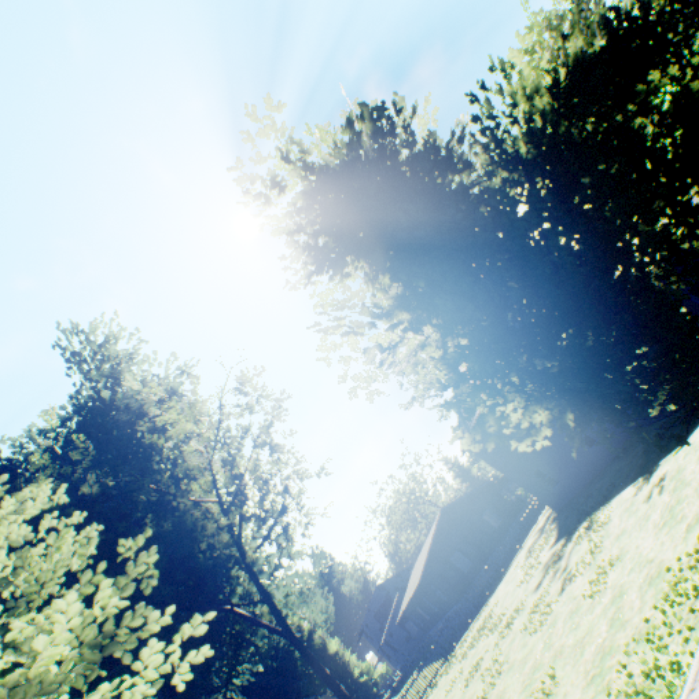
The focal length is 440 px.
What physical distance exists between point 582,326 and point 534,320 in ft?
1.82

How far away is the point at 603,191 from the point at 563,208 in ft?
1.87

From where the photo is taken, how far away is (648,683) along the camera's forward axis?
6137 millimetres

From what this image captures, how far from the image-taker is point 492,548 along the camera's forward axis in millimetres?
36624

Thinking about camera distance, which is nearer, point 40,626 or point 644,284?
point 40,626

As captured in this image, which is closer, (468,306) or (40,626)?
(40,626)

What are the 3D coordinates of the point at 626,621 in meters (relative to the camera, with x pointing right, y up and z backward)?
(5.48, -5.37, -8.13)

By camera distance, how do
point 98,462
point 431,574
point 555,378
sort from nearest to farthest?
1. point 555,378
2. point 98,462
3. point 431,574

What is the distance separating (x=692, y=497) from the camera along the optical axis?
9.27 metres

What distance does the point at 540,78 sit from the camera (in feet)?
14.8

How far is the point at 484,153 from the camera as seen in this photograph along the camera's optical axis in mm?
5670

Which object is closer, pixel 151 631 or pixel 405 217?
pixel 151 631

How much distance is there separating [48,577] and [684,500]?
1199 cm

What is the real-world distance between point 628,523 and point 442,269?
12.4m

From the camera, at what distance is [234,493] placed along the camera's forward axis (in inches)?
861

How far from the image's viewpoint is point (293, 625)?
55.4 m

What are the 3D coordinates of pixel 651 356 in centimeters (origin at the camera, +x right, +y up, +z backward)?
(267, -7, -382)

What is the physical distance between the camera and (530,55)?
5.16 m

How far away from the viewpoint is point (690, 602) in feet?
21.7

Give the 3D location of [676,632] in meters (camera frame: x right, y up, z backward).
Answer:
(5.03, -4.36, -6.30)

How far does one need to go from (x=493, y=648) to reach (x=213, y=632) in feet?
43.4

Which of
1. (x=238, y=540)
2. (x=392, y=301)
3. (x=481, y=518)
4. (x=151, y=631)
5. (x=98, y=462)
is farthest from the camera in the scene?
(x=481, y=518)

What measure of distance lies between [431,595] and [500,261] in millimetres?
41574
